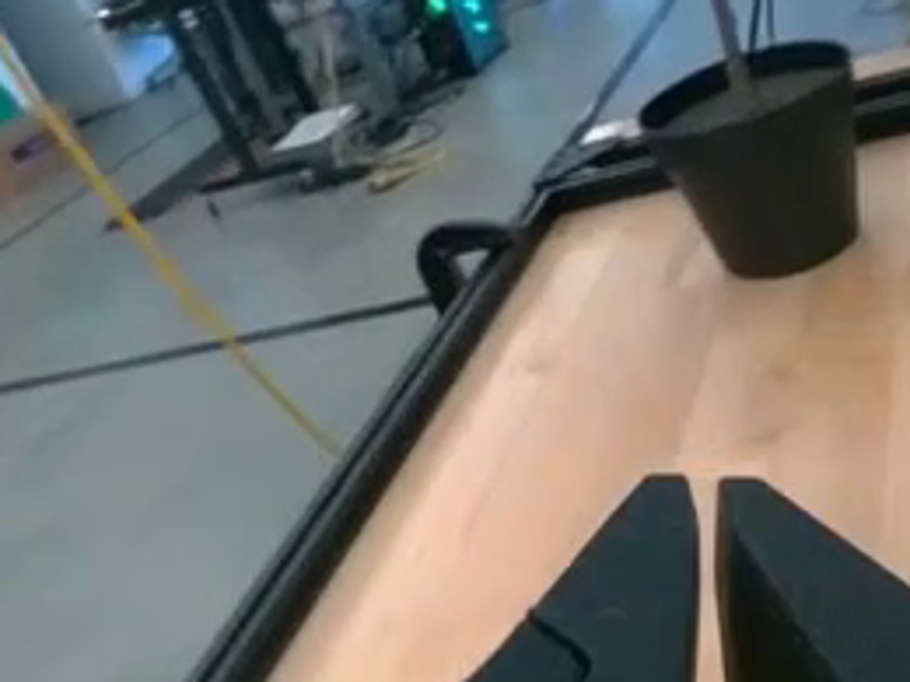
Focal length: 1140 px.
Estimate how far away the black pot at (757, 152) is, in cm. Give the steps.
True span ≈ 9.2 cm
Edge pixels: (682, 193), (851, 137)
Span in the image = √((851 - 682)² + (193 - 137)²) = 178 px
Depth = focal length × true span / span in the image = 1140 × 9.2 / 178 = 58.9 cm
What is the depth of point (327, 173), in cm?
439.4
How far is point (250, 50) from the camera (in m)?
4.453
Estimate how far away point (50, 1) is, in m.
5.527
